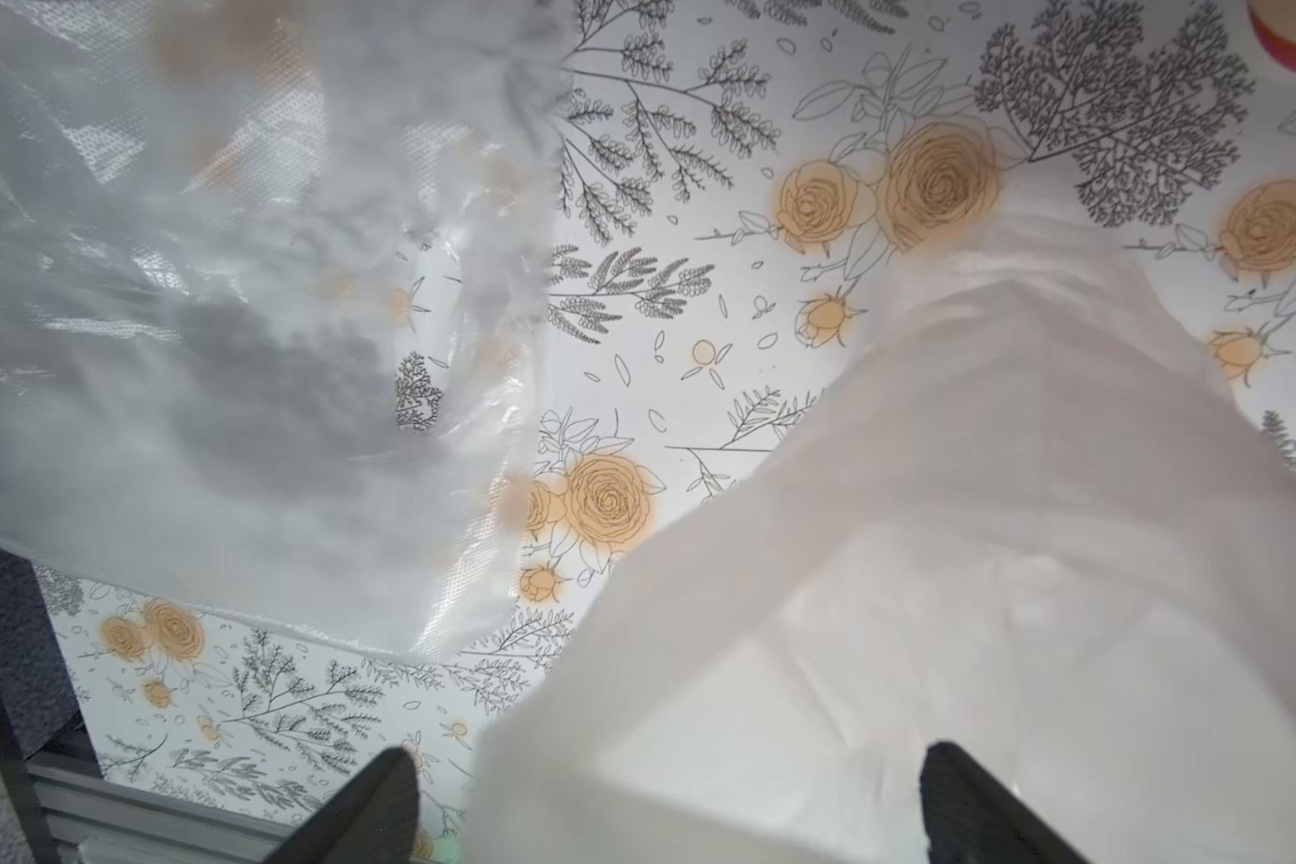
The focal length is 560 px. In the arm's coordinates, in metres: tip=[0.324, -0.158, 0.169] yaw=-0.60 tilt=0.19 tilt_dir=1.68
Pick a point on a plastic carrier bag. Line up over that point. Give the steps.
Plastic carrier bag: at (180, 163)
Where the gripper would land: (706, 457)
Error right in the picture ≈ -0.226 m
Error up in the picture ≈ 0.113 m
Picture right, in the arm's axes = (cos(yaw), sin(yaw)) = (cos(-0.60), sin(-0.60)) = (0.825, -0.565)
Picture up, in the arm's axes = (-sin(yaw), cos(yaw)) = (0.565, 0.825)
Move = error right × picture right + error up × picture up = -0.226 × (0.825, -0.565) + 0.113 × (0.565, 0.825) = (-0.123, 0.221) m
New position = tip + move = (0.324, -0.158) + (-0.123, 0.221) = (0.201, 0.063) m
Distance to move = √((-0.123)² + 0.221²) = 0.253 m
Already lined up (within 0.02 m)? 0.253 ≥ 0.02, so no
